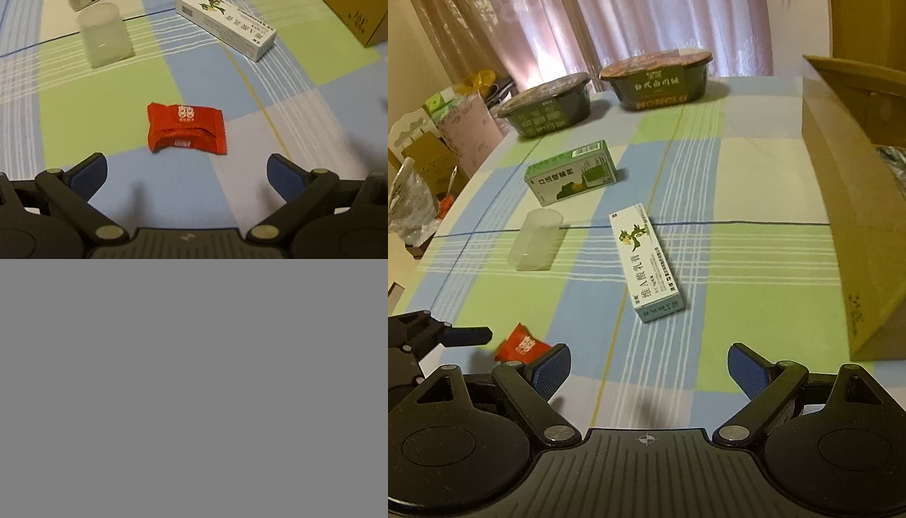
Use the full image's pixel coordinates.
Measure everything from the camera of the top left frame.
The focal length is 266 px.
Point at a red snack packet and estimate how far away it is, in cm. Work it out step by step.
Location: (185, 129)
Edge pixels: (148, 127), (224, 130)
Size in pixels = √((224 - 148)² + (130 - 127)²) = 76 px
True size ≈ 6.9 cm
Depth = focal length · true size / size in pixels = 266 · 6.9 / 76 = 24.2 cm
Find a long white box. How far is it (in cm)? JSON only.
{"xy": [224, 22], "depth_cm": 29.0}
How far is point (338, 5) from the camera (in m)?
0.341
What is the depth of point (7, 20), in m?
0.325
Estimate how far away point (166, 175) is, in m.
0.220
